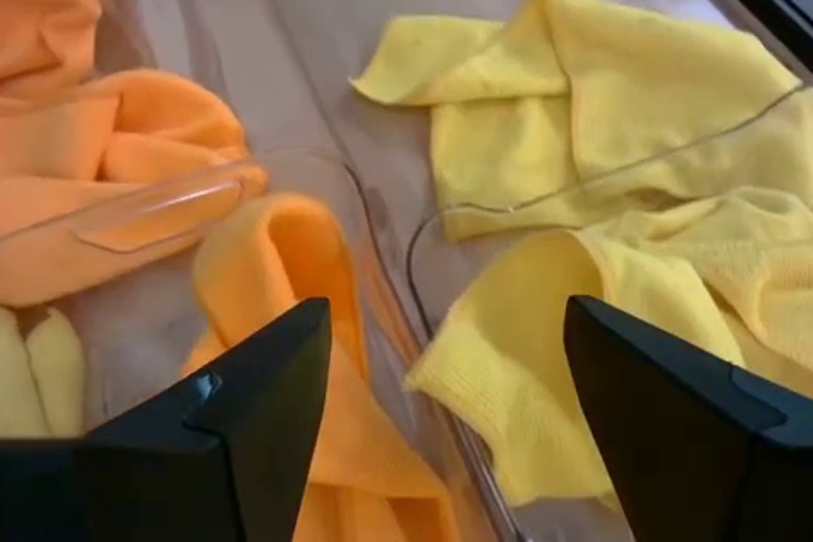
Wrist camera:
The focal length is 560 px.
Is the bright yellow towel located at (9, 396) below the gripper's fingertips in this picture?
Yes
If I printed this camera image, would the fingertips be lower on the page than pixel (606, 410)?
No
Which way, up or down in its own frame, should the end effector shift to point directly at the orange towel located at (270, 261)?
Down
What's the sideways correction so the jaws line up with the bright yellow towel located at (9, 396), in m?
Left 0.206 m
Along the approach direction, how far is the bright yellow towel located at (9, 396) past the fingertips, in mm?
About 128 mm
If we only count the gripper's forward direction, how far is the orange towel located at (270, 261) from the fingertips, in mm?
About 114 mm
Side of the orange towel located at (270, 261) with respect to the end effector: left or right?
Left
